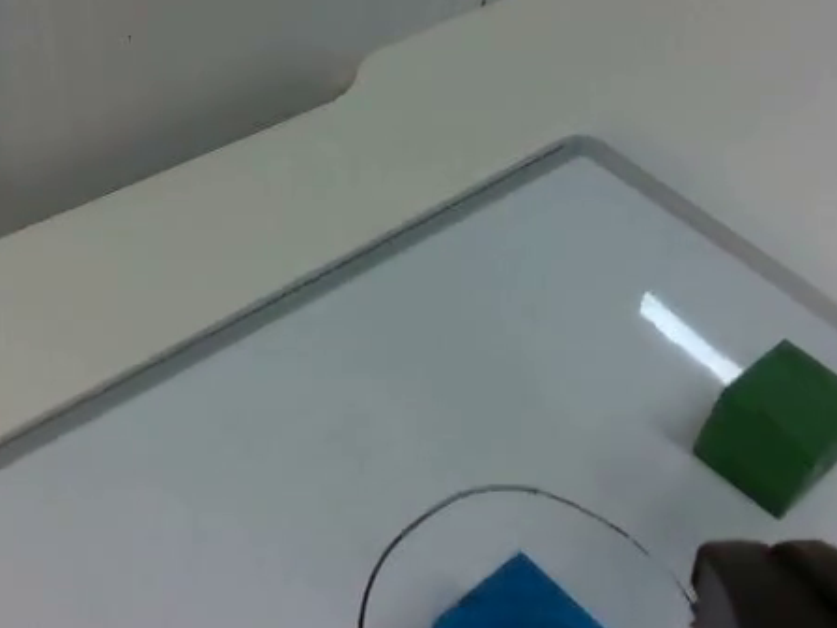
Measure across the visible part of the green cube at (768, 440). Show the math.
Physical span ≈ 6.8 cm
Edges: (734, 487), (824, 367)
Span in the image = sqrt((824 - 734)^2 + (487 - 367)^2) = 150 px
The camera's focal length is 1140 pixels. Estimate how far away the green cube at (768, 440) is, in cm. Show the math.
Distance = focal length * physical span / span in the image = 1140 * 6.8 / 150 = 51.7 cm
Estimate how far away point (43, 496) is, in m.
0.52
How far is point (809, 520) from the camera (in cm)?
53.1
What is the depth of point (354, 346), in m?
0.59
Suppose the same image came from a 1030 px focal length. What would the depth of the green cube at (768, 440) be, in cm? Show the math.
Distance = focal length * physical span / span in the image = 1030 * 6.8 / 150 = 46.7 cm
